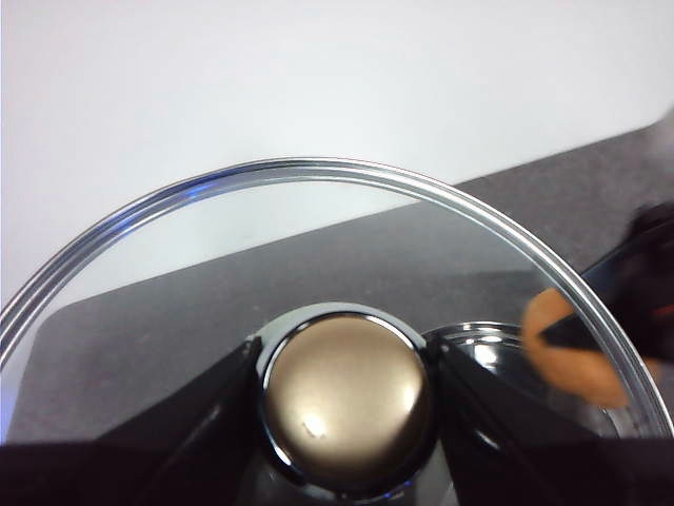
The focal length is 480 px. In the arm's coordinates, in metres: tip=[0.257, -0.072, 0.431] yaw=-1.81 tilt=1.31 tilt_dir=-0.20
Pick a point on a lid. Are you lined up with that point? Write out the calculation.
Lid: pixel (317, 174)
Going straight down, the gripper lands: below the picture
Offset right in the picture ≈ -0.009 m
Offset up in the picture ≈ 0.083 m
Picture right, in the arm's axes = (cos(yaw), sin(yaw)) = (cos(-1.81), sin(-1.81)) = (-0.237, -0.972)
Picture up, in the arm's axes = (-sin(yaw), cos(yaw)) = (0.972, -0.237)
Move = offset right * picture right + offset up * picture up = -0.009 * (-0.237, -0.972) + 0.083 * (0.972, -0.237) = (0.083, -0.011) m
Target = tip + move = (0.257, -0.072) + (0.083, -0.011) = (0.340, -0.083) m
Length of the move = sqrt(0.083^2 + (-0.011)^2) = 0.084 m
Lined up (within 0.02 m)? 0.084 >= 0.02, so no
